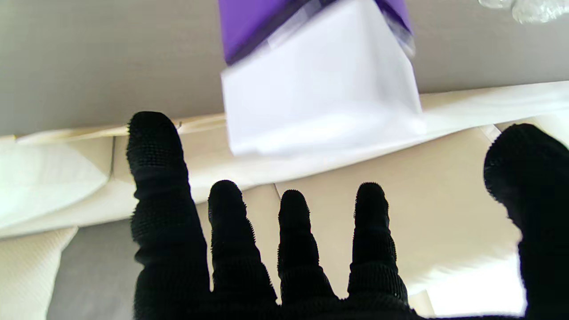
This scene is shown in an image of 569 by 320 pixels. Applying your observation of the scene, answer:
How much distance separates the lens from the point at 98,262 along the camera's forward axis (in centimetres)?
34.0

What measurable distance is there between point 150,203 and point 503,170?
0.095 meters

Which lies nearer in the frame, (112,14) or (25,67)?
(112,14)

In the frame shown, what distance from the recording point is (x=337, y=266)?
0.353 metres

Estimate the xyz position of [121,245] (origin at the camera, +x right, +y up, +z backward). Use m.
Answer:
(-0.242, -0.126, -0.345)

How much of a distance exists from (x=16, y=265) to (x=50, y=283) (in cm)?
5.9

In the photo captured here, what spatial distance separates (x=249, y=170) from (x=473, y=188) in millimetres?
357

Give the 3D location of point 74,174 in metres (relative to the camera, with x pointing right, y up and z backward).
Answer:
(-0.318, -0.025, -0.355)

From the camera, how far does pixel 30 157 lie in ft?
1.173

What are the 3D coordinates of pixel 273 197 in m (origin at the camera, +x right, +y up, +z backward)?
(-0.027, -0.061, -0.380)

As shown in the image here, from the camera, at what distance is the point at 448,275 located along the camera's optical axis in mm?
351

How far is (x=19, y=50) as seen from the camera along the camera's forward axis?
0.197m

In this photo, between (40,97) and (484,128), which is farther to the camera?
(484,128)

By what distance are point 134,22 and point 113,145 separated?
0.258 metres

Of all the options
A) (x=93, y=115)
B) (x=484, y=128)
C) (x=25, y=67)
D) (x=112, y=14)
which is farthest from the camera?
(x=484, y=128)

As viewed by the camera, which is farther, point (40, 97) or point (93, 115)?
point (93, 115)

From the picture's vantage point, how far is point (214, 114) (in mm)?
391

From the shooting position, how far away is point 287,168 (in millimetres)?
386

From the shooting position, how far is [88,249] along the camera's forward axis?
342 millimetres

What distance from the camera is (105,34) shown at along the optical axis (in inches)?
7.68

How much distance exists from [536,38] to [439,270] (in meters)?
0.328

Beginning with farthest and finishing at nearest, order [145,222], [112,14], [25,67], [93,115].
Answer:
[93,115], [25,67], [112,14], [145,222]

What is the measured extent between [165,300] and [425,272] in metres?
0.389
